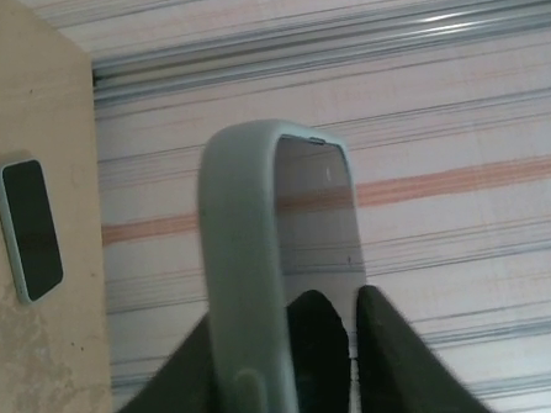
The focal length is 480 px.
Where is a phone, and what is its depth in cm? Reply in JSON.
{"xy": [19, 180], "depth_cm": 50.9}
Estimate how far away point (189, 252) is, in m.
0.746
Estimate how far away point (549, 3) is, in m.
0.745
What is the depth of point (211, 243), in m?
0.070
